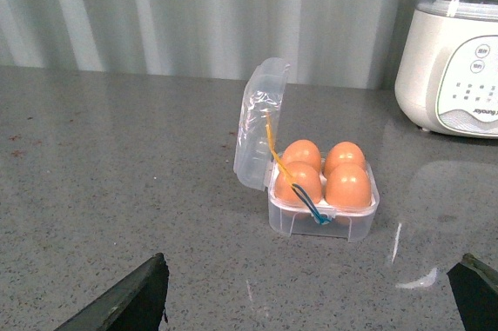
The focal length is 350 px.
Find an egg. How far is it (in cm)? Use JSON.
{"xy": [345, 153], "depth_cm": 33.7}
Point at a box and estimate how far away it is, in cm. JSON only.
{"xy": [256, 170], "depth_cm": 29.7}
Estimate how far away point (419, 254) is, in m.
0.307
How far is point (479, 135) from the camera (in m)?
0.503
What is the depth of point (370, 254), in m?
0.304
